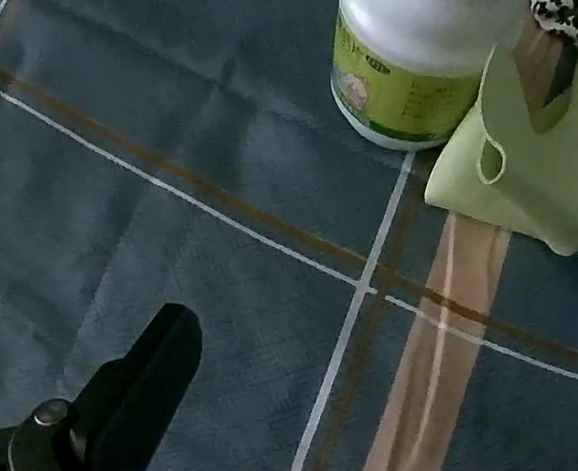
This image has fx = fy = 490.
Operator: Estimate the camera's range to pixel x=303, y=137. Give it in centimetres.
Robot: 18.0 centimetres
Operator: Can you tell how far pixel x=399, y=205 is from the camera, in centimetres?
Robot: 17.2 centimetres
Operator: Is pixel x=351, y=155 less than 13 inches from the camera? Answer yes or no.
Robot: Yes
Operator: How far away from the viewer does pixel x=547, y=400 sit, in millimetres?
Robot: 150 millimetres
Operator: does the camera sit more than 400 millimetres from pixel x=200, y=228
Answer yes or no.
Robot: No
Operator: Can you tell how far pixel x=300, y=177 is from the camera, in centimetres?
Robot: 17.5 centimetres
